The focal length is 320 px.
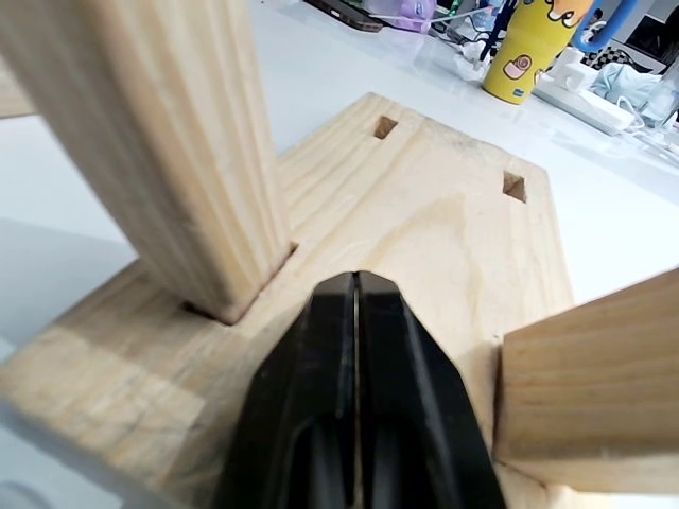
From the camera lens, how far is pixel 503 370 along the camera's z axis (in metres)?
0.097

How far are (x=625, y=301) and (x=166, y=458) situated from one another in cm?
11.0

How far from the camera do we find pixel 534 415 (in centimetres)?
8.2

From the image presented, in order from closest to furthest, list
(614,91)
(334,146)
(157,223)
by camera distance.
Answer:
1. (157,223)
2. (334,146)
3. (614,91)

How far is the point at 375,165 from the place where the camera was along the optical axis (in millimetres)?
154

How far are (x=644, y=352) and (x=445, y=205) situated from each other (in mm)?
94

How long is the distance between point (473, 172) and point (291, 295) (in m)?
0.132

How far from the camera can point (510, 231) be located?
14.9cm

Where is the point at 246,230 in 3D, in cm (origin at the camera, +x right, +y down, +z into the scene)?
(-2.2, -1.0, 7.6)

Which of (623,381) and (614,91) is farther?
(614,91)

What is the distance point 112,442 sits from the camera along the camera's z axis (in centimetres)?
6.7

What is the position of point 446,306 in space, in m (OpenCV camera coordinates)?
(0.036, 0.012, 0.110)

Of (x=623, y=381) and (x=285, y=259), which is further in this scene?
(x=285, y=259)

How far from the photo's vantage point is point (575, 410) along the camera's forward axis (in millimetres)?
74

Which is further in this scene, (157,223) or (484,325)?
(484,325)

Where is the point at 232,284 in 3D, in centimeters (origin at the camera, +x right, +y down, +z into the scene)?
(-2.7, 0.3, 7.8)

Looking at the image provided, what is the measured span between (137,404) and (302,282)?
5.1 cm

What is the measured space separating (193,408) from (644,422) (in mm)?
94

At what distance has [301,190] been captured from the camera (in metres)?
0.126

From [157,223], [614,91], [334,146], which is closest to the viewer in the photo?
[157,223]

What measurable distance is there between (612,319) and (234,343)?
9.4 centimetres

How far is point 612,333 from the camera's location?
0.076 meters

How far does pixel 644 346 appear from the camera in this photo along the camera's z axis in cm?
6.9
